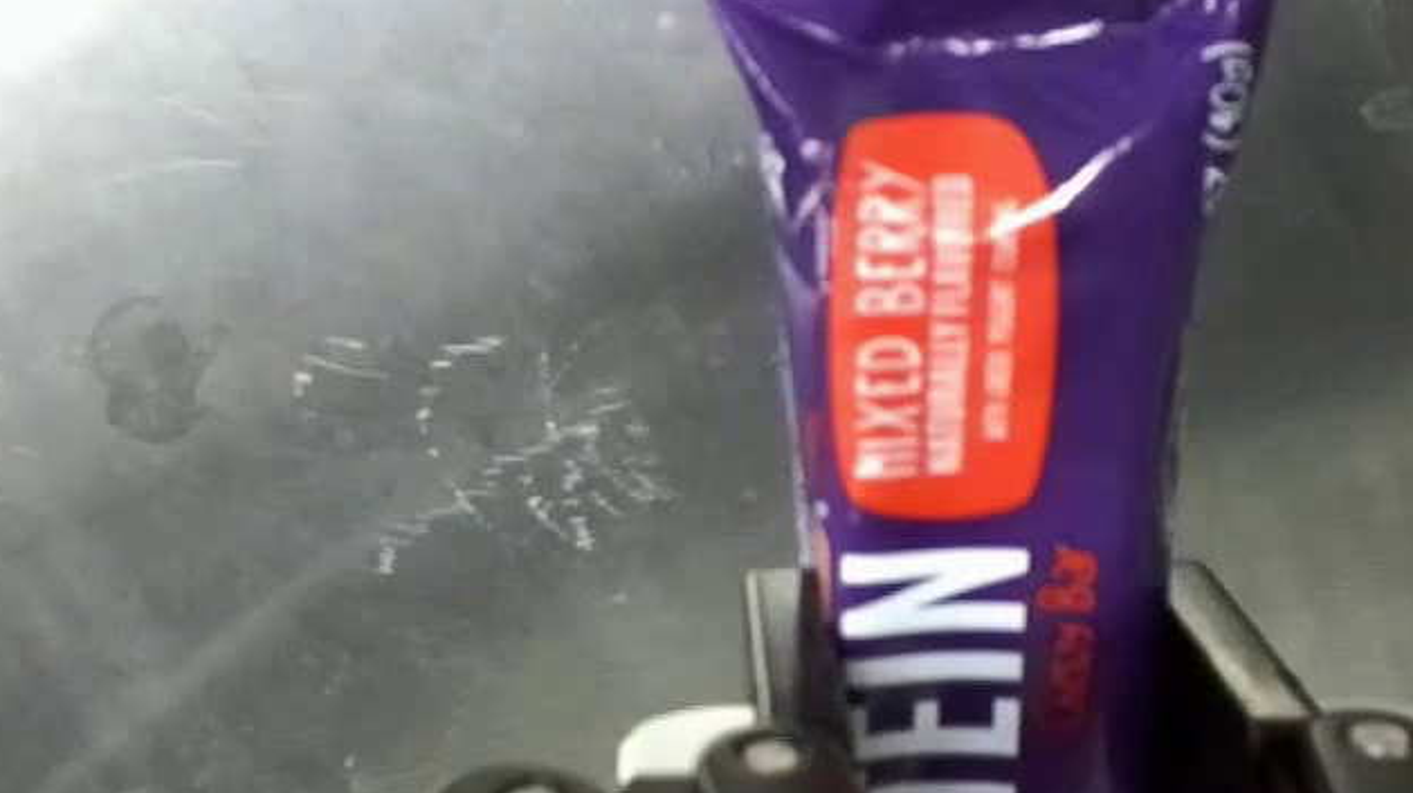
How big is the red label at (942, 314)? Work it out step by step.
Physical size ≈ 3.5 cm
Edge pixels: (937, 520), (947, 114)
Apparent size = √((947 − 937)² + (520 − 114)²) = 406 px
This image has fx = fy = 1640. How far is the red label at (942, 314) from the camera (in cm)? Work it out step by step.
Depth = focal length × physical size ÷ apparent size = 1640 × 3.5 ÷ 406 = 14.1 cm
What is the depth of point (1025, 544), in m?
0.14
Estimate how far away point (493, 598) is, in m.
0.28
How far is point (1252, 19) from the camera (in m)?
0.13
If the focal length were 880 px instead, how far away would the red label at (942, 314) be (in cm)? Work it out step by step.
Depth = focal length × physical size ÷ apparent size = 880 × 3.5 ÷ 406 = 7.6 cm
